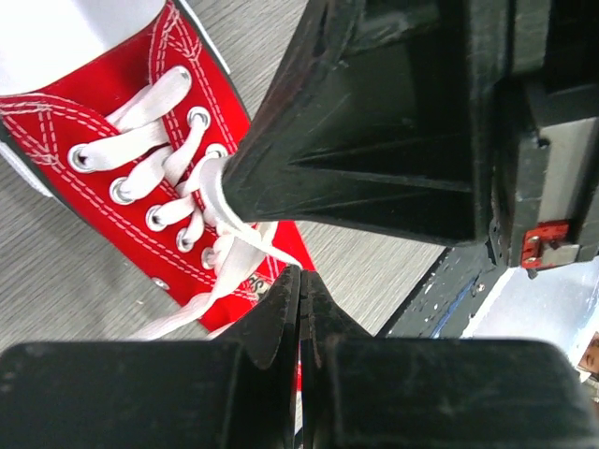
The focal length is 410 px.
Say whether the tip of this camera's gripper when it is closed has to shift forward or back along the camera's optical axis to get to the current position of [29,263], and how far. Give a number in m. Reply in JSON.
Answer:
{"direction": "forward", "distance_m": 0.022}

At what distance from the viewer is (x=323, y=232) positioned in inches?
10.84

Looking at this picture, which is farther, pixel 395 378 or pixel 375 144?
pixel 375 144

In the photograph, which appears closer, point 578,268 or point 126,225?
point 126,225

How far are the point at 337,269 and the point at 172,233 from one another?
0.517ft

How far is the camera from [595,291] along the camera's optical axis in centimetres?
74.7

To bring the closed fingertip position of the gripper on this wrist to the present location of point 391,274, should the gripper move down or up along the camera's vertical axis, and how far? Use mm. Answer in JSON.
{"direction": "down", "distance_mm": 23}

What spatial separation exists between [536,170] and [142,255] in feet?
0.45

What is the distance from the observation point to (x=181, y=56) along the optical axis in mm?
152

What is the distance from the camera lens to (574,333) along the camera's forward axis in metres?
0.71

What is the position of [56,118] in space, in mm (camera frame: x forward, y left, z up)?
(127, 76, 33)

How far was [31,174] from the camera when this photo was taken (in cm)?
14.1

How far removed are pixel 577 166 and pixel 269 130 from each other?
0.06 meters

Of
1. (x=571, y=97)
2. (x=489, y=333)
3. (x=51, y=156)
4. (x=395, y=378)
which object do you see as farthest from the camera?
(x=489, y=333)

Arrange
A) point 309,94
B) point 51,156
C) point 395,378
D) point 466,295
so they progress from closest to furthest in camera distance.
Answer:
point 395,378 < point 309,94 < point 51,156 < point 466,295

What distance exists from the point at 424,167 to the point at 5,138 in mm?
129

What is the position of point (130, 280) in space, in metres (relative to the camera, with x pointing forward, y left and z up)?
(0.200, 0.083, -0.027)

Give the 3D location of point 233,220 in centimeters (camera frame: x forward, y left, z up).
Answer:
(12.9, 2.1, 0.1)

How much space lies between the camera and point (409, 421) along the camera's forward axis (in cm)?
3.0

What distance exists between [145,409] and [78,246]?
175mm

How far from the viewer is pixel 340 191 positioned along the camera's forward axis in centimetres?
11.5

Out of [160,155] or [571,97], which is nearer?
[571,97]

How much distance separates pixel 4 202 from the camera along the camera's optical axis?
0.529 feet

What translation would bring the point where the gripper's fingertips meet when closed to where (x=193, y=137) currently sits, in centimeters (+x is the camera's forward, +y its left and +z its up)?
(0.7, 4.0, 5.2)

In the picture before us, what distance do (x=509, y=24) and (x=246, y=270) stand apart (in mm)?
126

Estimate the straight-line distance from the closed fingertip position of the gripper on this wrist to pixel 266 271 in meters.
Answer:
0.04

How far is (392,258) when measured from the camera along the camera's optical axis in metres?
0.33
